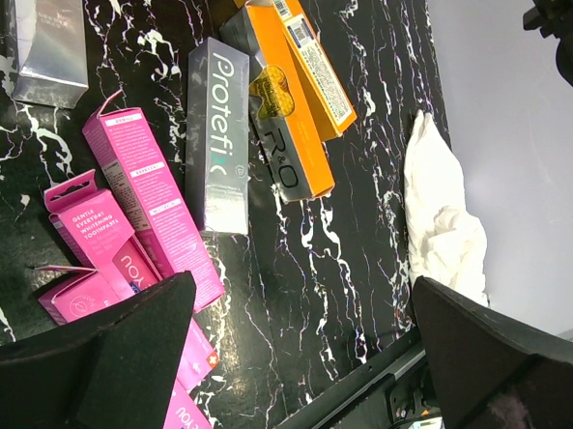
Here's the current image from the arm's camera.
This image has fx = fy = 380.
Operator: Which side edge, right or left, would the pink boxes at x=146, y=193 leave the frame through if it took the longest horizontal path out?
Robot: Right
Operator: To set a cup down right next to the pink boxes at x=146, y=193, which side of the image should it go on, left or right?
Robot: Left
